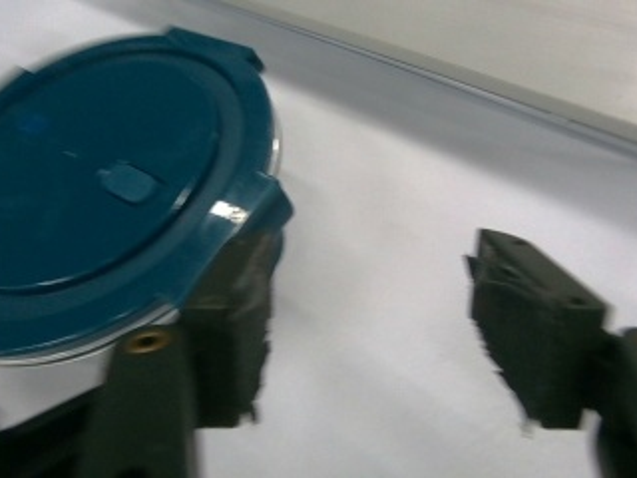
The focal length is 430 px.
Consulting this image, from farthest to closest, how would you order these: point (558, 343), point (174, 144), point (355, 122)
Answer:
point (355, 122)
point (174, 144)
point (558, 343)

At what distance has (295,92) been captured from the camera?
0.880 feet

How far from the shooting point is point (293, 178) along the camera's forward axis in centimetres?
23.3

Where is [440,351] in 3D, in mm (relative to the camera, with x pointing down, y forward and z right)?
(45, 171, 49)

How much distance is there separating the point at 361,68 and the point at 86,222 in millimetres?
189

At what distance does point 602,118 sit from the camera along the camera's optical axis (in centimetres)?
19.9

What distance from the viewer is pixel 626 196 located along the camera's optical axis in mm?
188

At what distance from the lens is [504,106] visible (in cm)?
22.9

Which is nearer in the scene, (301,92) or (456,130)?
(456,130)

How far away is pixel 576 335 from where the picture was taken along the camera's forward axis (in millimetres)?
68

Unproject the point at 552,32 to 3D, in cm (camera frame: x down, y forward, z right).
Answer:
(-11.3, 23.1, 12.8)

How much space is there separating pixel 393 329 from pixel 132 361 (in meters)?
0.129

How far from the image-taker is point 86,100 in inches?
7.06

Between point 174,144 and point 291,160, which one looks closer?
point 174,144

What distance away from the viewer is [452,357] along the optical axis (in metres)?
0.169

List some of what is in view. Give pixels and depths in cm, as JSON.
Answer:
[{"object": "container", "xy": [74, 190], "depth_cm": 15.4}]

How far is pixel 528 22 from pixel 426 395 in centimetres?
21.2
